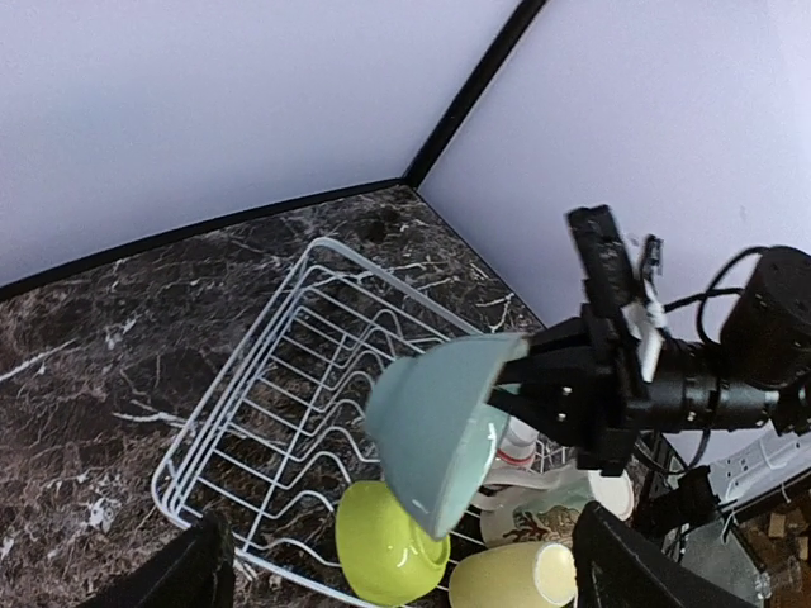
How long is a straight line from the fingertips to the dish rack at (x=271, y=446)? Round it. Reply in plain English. From the end effector fingertips to the dish rack at (x=271, y=446) it is 13 inches.
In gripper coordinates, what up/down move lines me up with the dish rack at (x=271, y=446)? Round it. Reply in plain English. For the arm to point straight at the dish rack at (x=271, y=446), its up/down shift in the end effector's frame is 8 inches down.
